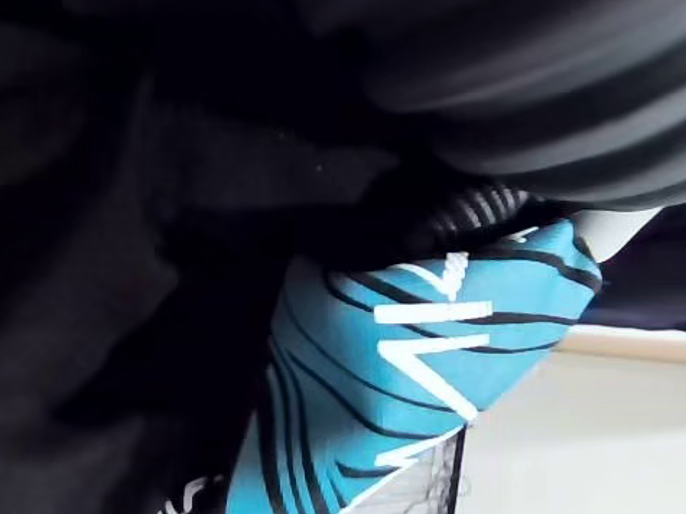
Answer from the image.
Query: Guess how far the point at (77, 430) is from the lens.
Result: 3.7 inches
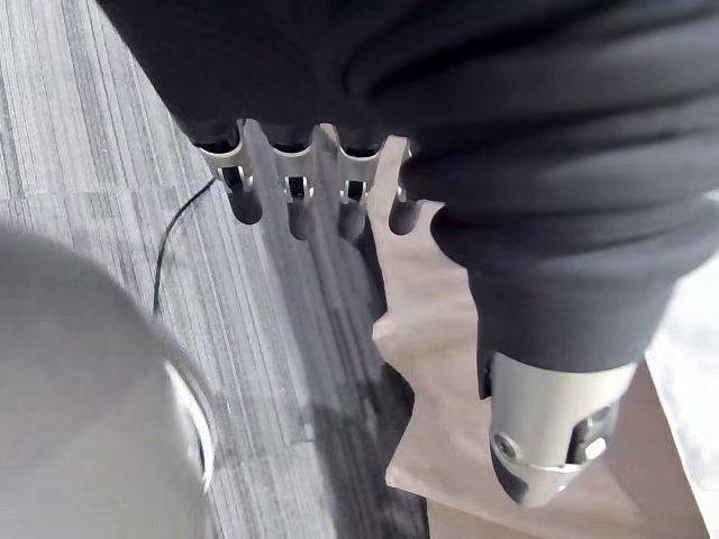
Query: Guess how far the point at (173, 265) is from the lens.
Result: 21.2 inches
